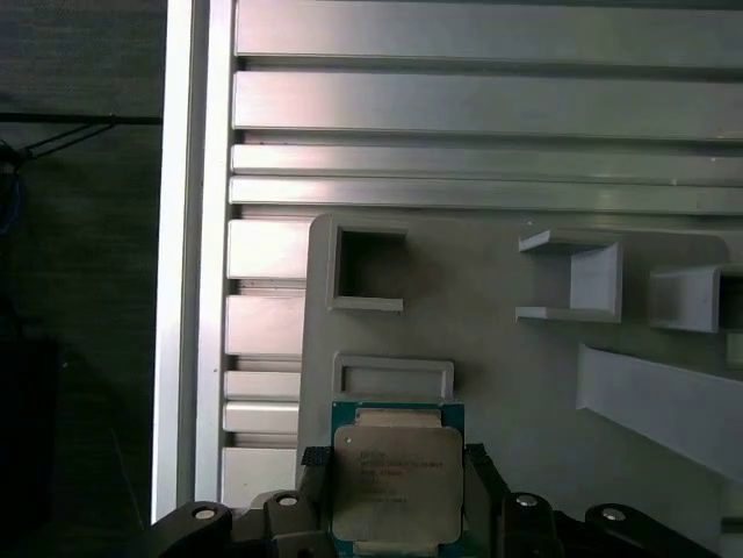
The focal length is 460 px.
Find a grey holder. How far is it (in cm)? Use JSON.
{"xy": [592, 299], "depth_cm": 21.2}
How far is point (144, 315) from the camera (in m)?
1.087
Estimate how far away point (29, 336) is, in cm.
108.7
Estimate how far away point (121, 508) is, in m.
1.073
